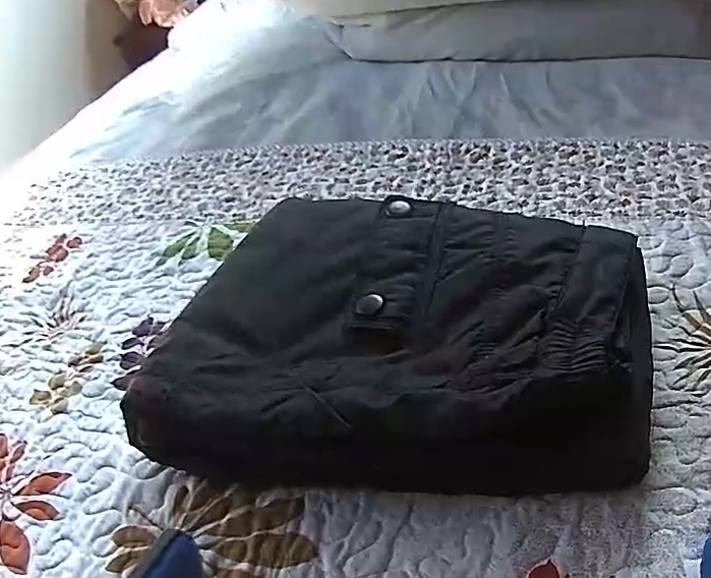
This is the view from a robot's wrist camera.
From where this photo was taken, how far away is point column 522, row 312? 341 millimetres
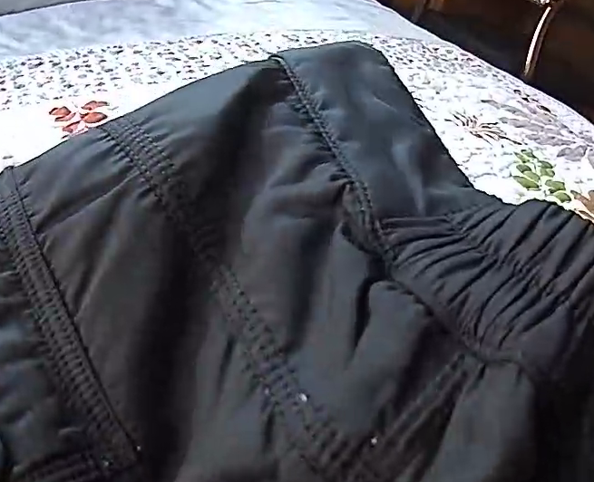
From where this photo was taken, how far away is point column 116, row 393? 116 millimetres
